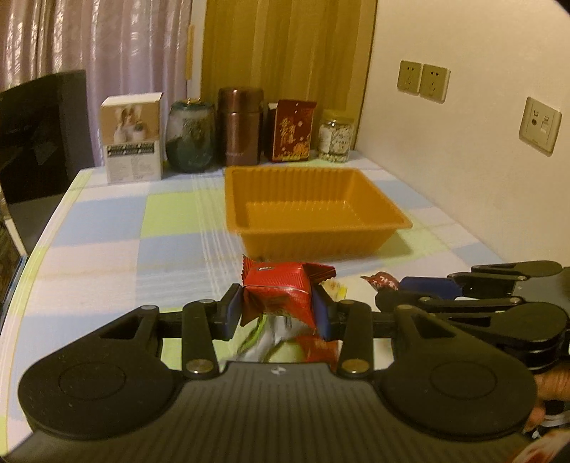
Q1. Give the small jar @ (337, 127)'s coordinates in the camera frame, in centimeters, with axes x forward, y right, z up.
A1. (67.4, 15.9, 26.5)

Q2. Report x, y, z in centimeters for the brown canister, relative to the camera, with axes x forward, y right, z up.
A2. (56.0, -8.6, 26.6)

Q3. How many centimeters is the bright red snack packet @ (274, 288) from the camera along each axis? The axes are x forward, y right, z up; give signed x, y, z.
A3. (14.0, -0.2, -3.4)

